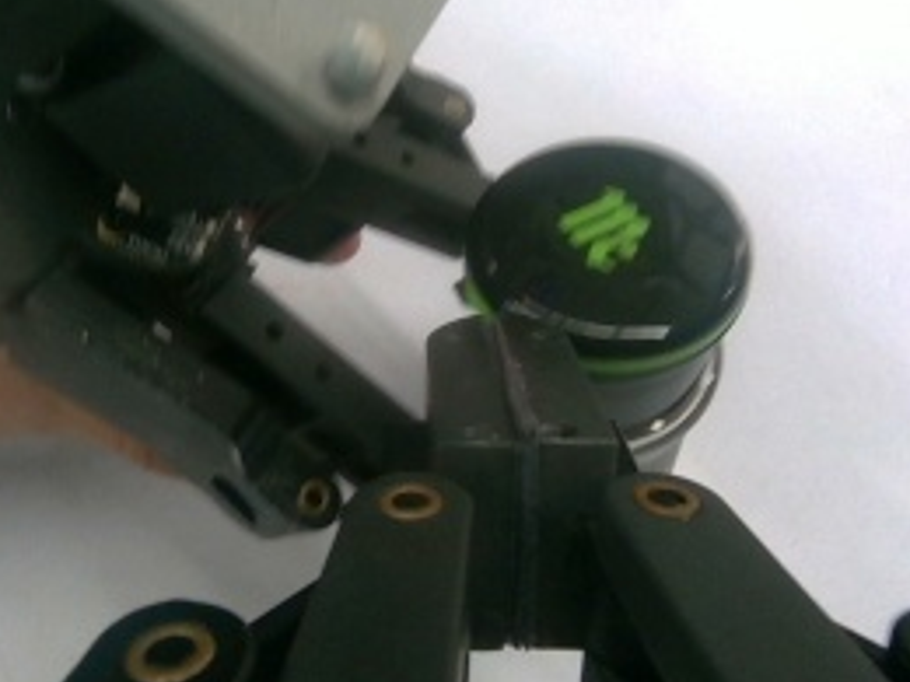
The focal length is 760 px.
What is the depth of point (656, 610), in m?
0.07
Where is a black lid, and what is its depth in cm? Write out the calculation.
Position in the image: (607, 253)
Edge pixels: (499, 183), (732, 319)
Span in the image = √((732 − 499)² + (319 − 183)²) = 270 px
Real span ≈ 3.8 cm
Distance = focal length × real span ÷ span in the image = 760 × 3.8 ÷ 270 = 10.7 cm
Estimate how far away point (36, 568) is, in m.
0.21
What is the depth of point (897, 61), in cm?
25.6
